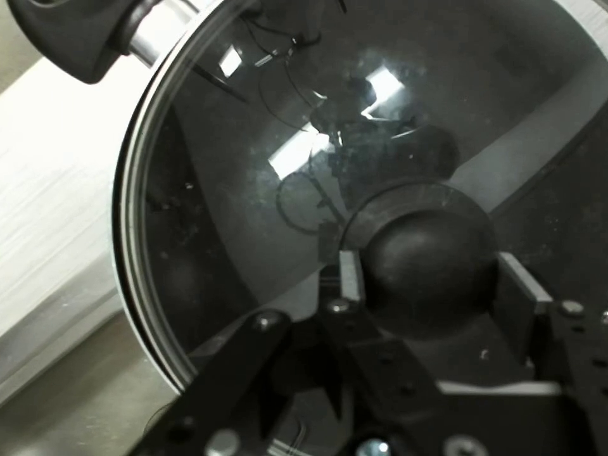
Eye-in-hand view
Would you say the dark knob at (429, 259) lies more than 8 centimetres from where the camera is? Yes.
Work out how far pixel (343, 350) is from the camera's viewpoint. Approx. 10.4 centimetres.
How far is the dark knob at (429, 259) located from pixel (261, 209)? Approx. 9.0 centimetres.
